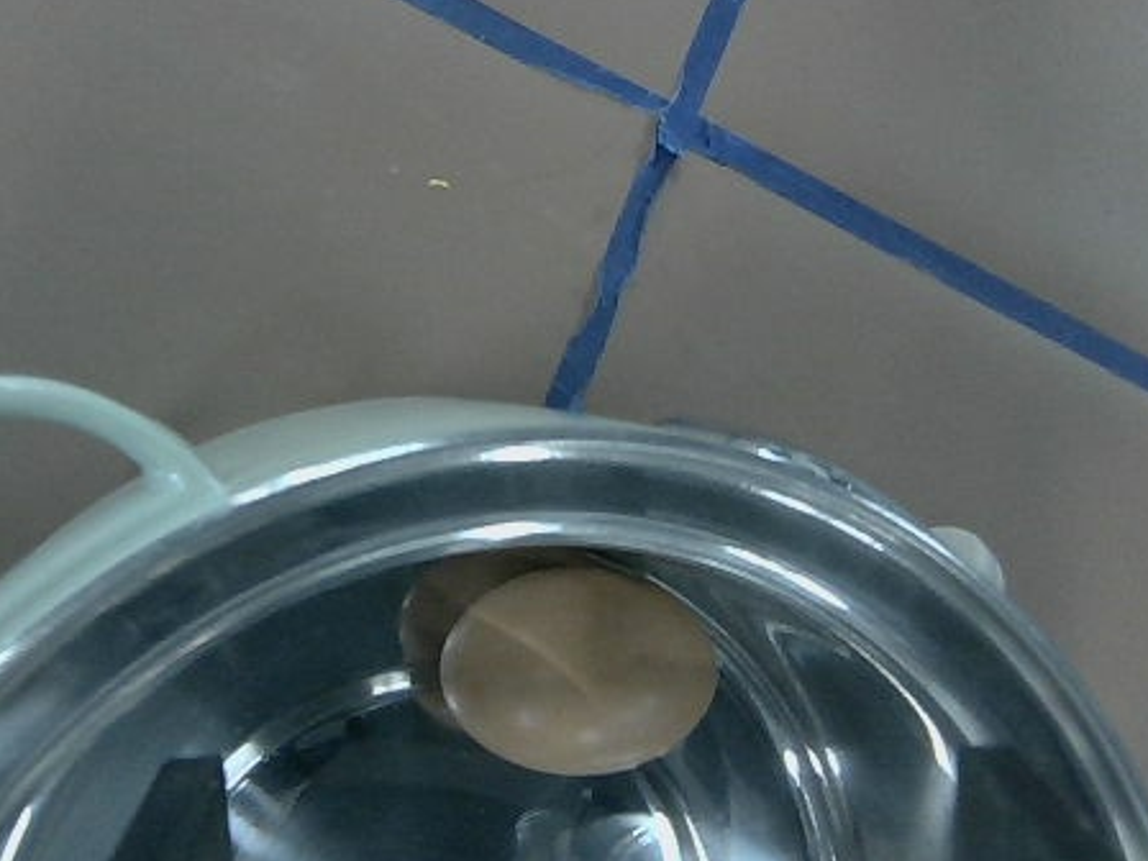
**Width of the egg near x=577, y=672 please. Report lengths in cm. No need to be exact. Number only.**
6

